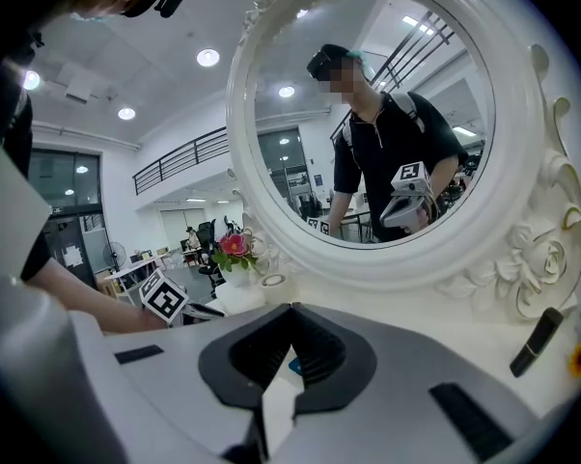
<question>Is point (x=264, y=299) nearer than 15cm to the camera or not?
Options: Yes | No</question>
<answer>No</answer>
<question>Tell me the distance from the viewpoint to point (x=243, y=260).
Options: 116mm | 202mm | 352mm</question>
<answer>352mm</answer>
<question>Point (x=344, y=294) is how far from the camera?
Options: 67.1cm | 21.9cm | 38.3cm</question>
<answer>21.9cm</answer>
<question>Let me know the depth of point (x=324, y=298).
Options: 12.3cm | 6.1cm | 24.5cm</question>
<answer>24.5cm</answer>
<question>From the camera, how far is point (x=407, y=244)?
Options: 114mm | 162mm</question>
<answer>162mm</answer>
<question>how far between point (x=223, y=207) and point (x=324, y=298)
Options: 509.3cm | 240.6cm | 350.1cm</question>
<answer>509.3cm</answer>
